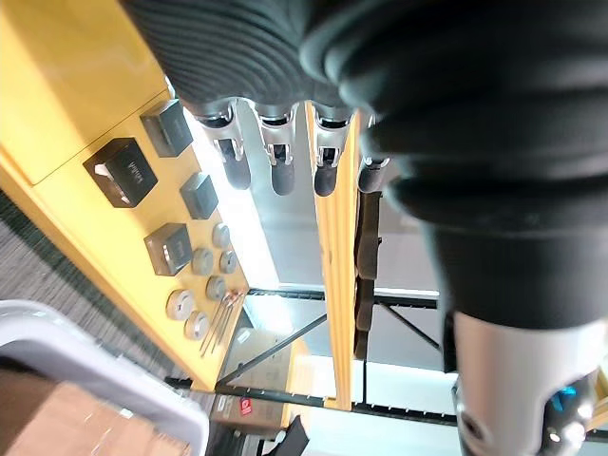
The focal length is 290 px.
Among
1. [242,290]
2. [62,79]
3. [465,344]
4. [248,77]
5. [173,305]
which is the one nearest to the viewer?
[465,344]

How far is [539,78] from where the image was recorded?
40 mm

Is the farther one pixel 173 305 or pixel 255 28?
pixel 173 305

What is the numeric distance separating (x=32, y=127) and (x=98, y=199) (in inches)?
5.81

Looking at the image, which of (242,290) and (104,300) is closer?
(104,300)

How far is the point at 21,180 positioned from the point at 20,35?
0.691 ft

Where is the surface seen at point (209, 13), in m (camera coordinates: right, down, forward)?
(-0.022, -0.049, 0.062)

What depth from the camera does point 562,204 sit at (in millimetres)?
43

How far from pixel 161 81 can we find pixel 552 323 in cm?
84.4

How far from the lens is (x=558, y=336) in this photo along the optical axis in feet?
0.158

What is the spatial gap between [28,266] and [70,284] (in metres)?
0.104

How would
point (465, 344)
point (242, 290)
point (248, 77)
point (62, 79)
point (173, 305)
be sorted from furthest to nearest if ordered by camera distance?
point (242, 290) → point (173, 305) → point (62, 79) → point (248, 77) → point (465, 344)

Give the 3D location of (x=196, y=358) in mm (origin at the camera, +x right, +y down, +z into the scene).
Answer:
(-358, 377, 891)

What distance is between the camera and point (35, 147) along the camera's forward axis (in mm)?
435

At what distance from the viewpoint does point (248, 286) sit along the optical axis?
1270 mm

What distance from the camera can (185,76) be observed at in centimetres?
8.3

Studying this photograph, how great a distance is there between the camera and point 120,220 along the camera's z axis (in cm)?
59.1

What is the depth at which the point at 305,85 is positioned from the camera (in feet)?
0.273

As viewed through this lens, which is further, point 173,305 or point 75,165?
point 173,305

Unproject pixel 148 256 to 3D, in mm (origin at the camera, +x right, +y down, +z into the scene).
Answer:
(-381, 46, 670)

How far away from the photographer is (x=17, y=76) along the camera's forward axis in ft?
1.333

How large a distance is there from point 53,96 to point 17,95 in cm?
5.4

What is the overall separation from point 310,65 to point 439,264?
0.054 metres
